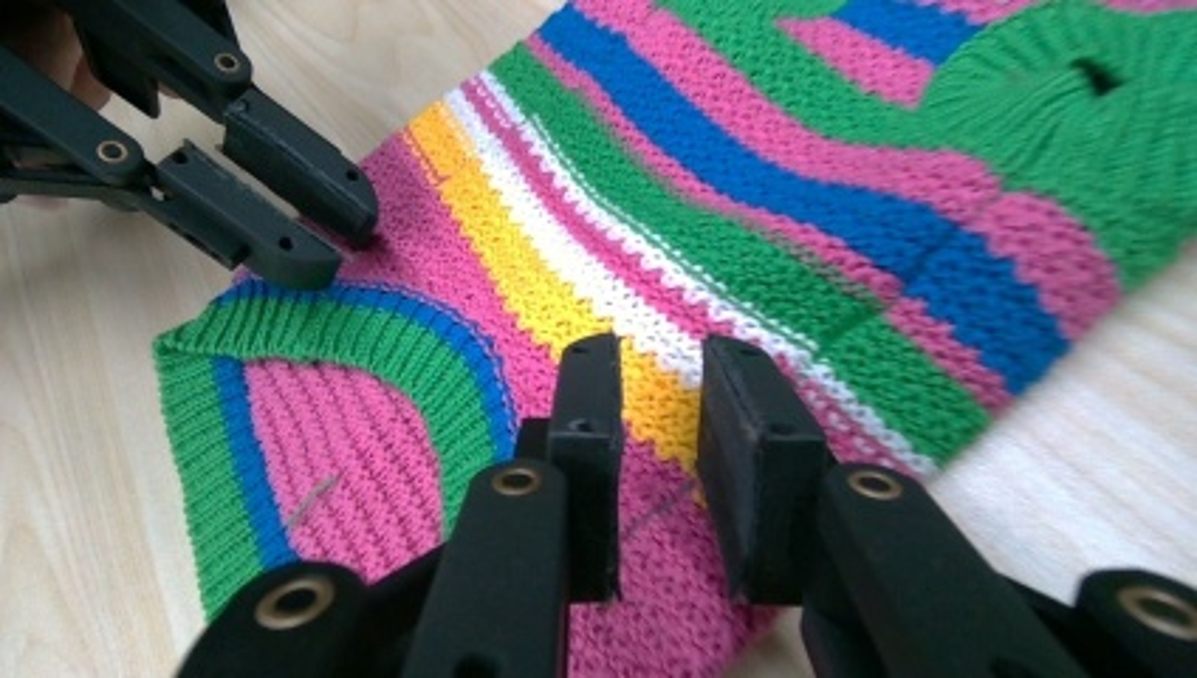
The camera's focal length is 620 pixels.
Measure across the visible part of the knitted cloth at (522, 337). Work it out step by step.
Real size ≈ 21.4 cm
Edge pixels: (162, 337), (1077, 337)
Apparent size = 1077 - 162 = 915 px
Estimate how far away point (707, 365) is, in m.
0.092
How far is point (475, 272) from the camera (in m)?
0.154
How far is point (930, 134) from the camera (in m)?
0.125
